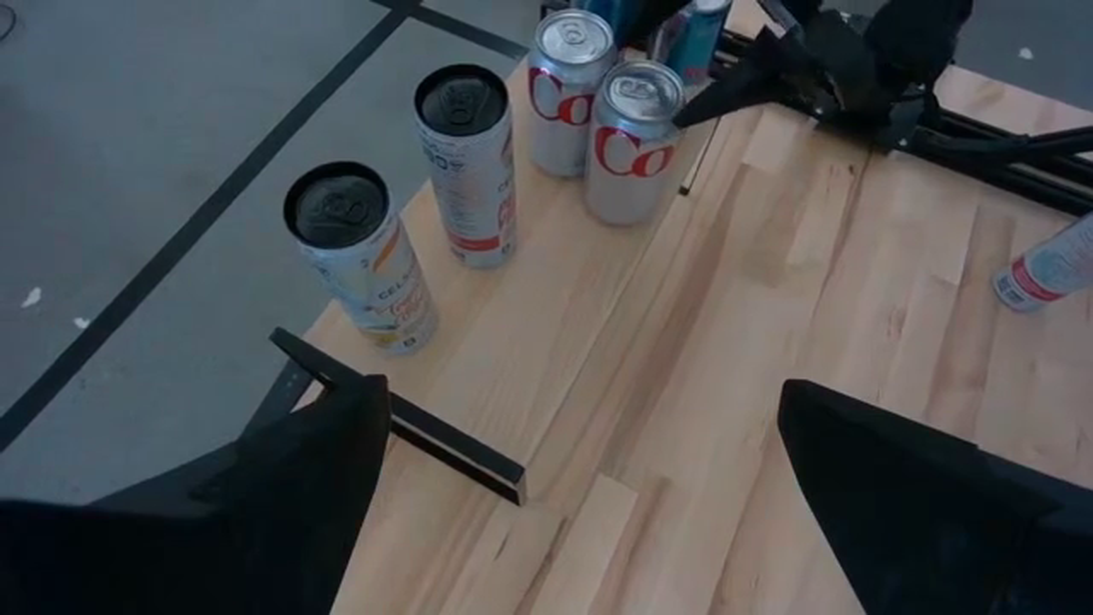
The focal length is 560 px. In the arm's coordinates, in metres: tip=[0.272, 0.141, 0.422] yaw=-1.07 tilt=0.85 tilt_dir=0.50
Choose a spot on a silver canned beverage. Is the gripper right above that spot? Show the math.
Silver canned beverage: at (571, 60)
Spot straight below the gripper: (561, 568)
Gap right in the image ≈ 0.003 m
Gap up in the image ≈ 0.295 m
Image right, in the arm's axes = (cos(yaw), sin(yaw)) = (cos(-1.07), sin(-1.07)) = (0.480, -0.877)
Image up, in the arm's axes = (-sin(yaw), cos(yaw)) = (0.877, 0.480)
Move = gap right × image right + gap up × image up = 0.003 × (0.480, -0.877) + 0.295 × (0.877, 0.480) = (0.260, 0.139) m
Target = tip + move = (0.272, 0.141) + (0.260, 0.139) = (0.532, 0.280) m
Distance to move = √(0.260² + 0.139²) = 0.295 m
Lined up (within 0.02 m)? 0.295 ≥ 0.02, so no
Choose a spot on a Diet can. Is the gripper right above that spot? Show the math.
Diet can: at (639, 99)
Spot straight below the gripper: (561, 568)
Gap right in the image ≈ 0.049 m
Gap up in the image ≈ 0.267 m
Image right, in the arm's axes = (cos(yaw), sin(yaw)) = (cos(-1.07), sin(-1.07)) = (0.480, -0.877)
Image up, in the arm's axes = (-sin(yaw), cos(yaw)) = (0.877, 0.480)
Move = gap right × image right + gap up × image up = 0.049 × (0.480, -0.877) + 0.267 × (0.877, 0.480) = (0.258, 0.085) m
Target = tip + move = (0.272, 0.141) + (0.258, 0.085) = (0.530, 0.226) m
Distance to move = √(0.258² + 0.085²) = 0.272 m
Lined up (within 0.02 m)? 0.272 ≥ 0.02, so no
